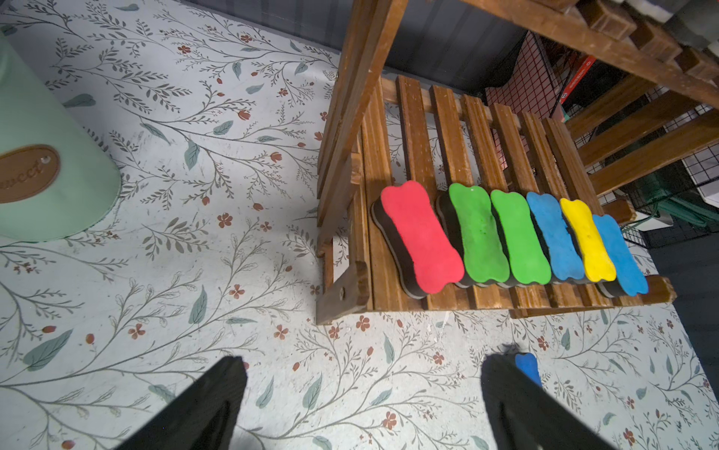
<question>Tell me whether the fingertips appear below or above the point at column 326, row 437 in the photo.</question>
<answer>The fingertips appear above the point at column 326, row 437 in the photo.</answer>
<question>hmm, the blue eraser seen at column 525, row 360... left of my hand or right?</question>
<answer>Should be right.</answer>
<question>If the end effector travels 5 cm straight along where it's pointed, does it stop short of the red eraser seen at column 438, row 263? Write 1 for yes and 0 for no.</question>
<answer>1</answer>
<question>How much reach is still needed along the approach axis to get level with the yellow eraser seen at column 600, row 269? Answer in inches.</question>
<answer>4.0 in from the fingertips.</answer>
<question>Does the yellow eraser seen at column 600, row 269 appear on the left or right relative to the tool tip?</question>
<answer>Should be right.</answer>
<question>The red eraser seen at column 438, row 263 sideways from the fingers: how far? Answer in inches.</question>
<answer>Maybe 1.9 in to the right.</answer>
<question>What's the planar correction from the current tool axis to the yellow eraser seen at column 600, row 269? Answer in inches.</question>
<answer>Move the gripper 7.6 in to the right and 1.3 in down.</answer>
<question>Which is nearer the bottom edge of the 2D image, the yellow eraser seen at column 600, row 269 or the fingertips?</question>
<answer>The fingertips are nearer the bottom of the 2D image than the yellow eraser seen at column 600, row 269.</answer>
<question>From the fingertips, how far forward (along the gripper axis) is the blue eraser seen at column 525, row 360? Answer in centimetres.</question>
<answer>15.2 cm along the approach axis.</answer>
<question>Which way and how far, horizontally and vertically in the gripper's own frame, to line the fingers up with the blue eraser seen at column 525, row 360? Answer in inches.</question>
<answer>Aligning the claw with the blue eraser seen at column 525, row 360 in the end effector's frame takes 8.4 in to the right and 7.9 in down.</answer>
